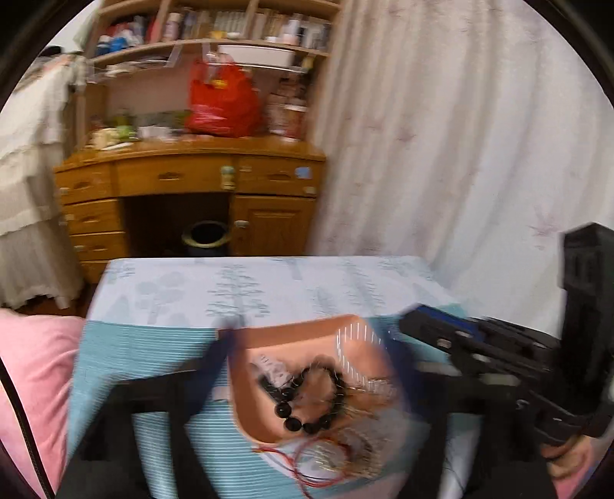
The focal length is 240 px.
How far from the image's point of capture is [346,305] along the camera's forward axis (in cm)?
36.9

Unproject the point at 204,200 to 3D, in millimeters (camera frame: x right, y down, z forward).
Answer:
(-538, -322, 1151)

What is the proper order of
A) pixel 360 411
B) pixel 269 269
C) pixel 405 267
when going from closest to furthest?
pixel 360 411, pixel 269 269, pixel 405 267

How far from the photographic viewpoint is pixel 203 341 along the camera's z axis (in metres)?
0.269

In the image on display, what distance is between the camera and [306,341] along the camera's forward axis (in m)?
0.300

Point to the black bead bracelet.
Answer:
(307,399)

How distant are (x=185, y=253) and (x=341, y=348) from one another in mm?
1144

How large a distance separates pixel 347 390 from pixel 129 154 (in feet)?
3.088

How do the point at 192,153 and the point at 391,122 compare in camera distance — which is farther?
the point at 192,153

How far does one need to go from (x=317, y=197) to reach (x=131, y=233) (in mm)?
856

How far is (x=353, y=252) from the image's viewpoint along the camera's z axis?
29.40 inches

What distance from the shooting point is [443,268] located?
1.634ft

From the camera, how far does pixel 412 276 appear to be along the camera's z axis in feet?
1.530

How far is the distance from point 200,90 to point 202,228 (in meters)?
0.723

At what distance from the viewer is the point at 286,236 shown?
1031 mm

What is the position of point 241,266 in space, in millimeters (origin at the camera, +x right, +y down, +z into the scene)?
(-109, 11, 391)

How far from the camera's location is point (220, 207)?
1.216 metres

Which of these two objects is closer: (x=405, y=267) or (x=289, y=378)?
(x=289, y=378)
